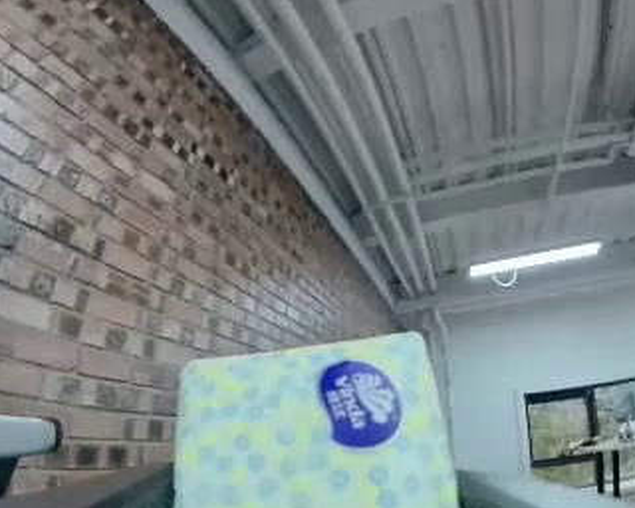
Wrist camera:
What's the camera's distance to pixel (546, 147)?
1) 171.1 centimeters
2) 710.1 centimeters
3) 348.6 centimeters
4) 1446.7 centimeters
1
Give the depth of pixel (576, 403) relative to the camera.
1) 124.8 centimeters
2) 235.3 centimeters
2
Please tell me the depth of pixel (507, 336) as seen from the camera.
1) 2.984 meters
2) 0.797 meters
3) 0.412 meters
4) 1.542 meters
1
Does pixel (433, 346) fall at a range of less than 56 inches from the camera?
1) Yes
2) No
2
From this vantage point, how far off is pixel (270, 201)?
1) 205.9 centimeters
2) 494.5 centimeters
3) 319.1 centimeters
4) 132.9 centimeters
4
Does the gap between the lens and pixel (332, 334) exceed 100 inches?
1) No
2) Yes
1
